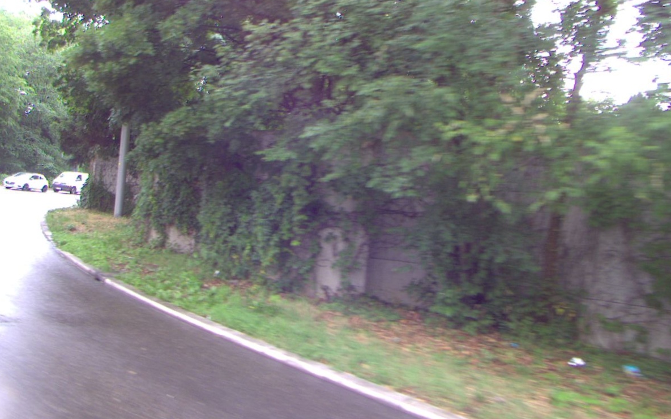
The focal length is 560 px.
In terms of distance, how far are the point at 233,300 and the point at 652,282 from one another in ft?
20.2

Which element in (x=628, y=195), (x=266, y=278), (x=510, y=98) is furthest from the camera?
(x=266, y=278)

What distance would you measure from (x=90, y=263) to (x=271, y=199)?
476 cm

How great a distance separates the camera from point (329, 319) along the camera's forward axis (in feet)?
27.4

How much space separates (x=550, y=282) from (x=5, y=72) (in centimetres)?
6373

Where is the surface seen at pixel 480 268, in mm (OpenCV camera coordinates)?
(2374, 946, 9391)

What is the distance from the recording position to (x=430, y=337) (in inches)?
308

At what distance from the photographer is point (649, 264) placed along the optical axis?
8221mm

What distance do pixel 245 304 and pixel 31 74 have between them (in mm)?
65210

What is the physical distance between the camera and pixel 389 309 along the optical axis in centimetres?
937

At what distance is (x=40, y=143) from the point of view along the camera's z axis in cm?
6355

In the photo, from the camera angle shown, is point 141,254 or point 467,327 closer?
point 467,327

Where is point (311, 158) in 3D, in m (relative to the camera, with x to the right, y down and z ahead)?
(-0.38, -0.76, 8.58)

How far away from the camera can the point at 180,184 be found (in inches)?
559

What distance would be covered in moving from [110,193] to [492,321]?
830 inches

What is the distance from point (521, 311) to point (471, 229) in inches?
55.6

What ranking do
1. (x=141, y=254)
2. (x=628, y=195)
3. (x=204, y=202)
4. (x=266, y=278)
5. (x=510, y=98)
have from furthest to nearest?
(x=141, y=254) > (x=204, y=202) > (x=266, y=278) > (x=628, y=195) > (x=510, y=98)

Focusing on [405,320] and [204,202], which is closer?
[405,320]

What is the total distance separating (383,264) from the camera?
36.4 ft

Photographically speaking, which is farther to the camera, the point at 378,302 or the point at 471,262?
the point at 378,302

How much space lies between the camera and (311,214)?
32.8 feet

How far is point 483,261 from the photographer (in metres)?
8.45

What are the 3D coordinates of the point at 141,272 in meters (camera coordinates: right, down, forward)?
(-3.94, 1.22, 11.04)
